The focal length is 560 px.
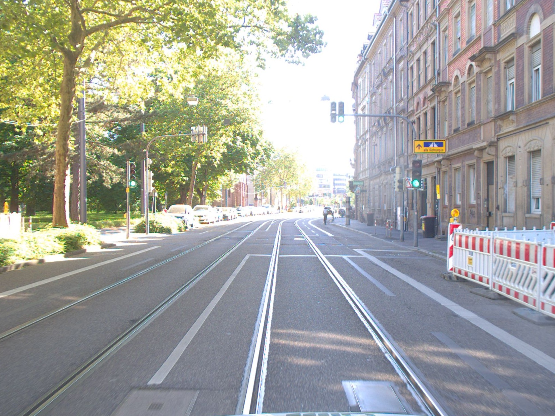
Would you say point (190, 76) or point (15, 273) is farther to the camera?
point (190, 76)

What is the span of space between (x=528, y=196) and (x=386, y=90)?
2596 cm

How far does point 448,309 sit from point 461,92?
18.0m

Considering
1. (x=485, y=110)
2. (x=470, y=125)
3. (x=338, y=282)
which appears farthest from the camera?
(x=470, y=125)

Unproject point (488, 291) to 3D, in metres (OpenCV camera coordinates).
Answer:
(3.81, 1.43, 9.97)

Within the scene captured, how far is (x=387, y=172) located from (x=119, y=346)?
3660cm

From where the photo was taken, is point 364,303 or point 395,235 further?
point 395,235

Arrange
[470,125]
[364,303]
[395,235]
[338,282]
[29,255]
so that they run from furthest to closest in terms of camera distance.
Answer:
[395,235] → [470,125] → [29,255] → [338,282] → [364,303]

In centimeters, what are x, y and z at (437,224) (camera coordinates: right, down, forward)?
(805, 80, 2792)

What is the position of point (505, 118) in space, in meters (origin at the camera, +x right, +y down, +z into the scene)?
(8.14, -3.05, 19.69)

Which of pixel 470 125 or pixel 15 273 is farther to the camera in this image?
pixel 470 125

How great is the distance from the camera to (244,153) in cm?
6188

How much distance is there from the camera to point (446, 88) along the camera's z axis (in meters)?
26.4

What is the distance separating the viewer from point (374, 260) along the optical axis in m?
16.1

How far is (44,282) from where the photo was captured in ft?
38.3

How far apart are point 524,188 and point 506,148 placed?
206 centimetres

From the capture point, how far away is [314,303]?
9057 mm

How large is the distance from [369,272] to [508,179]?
9.40 meters

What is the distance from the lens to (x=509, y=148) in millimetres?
19302

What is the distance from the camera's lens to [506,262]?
31.3 ft

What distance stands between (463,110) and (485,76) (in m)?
2.75

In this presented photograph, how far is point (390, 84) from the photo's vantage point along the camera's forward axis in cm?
4137

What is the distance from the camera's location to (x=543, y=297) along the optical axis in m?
7.94
